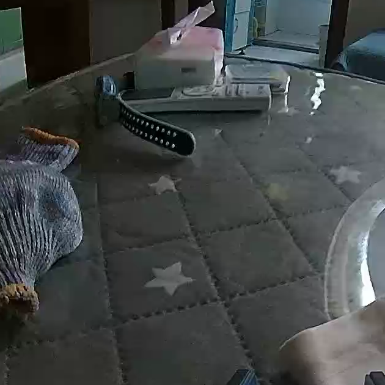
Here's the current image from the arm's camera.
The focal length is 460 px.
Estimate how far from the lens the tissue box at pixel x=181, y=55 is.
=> ~44.6cm
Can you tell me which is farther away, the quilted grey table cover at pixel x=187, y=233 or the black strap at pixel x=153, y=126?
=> the black strap
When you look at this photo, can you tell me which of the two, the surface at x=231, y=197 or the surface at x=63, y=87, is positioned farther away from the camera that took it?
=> the surface at x=63, y=87
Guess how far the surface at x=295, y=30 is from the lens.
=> ~396.9cm
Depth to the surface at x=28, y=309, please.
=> ~20.7cm
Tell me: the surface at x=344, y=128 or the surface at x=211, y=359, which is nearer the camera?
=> the surface at x=211, y=359
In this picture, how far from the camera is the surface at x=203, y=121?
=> ~41.9cm
